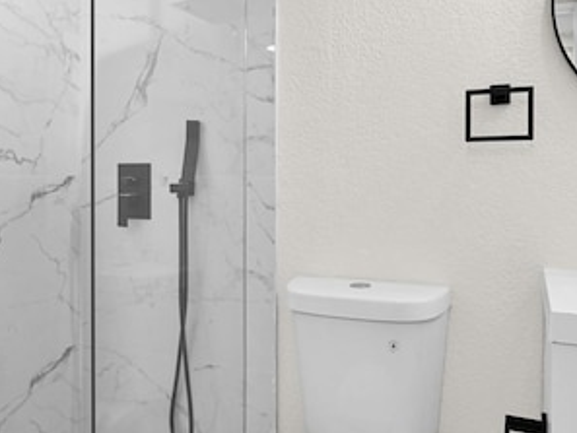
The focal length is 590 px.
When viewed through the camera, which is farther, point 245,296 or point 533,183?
point 245,296

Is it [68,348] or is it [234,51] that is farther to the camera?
[234,51]

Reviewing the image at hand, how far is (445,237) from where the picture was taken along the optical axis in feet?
5.17

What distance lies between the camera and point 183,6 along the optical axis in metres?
1.54

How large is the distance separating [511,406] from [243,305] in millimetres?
812

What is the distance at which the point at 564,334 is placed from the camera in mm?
1035

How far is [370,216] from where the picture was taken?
1.66m

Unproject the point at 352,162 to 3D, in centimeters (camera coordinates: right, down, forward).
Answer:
(19, -16, 168)

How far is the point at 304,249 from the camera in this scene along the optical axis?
1.76 metres

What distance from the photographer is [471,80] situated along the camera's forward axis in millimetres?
1519

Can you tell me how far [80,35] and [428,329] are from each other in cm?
106

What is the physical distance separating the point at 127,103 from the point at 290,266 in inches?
27.0

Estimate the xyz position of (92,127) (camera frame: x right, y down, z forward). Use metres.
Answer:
(-0.43, -0.20, 1.33)

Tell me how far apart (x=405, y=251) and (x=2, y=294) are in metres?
0.98

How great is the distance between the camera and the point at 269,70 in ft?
5.85

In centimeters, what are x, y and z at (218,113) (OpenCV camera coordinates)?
(-19, -30, 169)

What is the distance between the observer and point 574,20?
4.54 ft

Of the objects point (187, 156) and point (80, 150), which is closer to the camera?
point (80, 150)

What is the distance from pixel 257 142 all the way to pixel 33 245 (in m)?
0.71

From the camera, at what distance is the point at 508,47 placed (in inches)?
57.9

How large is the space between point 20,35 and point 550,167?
1.27 m
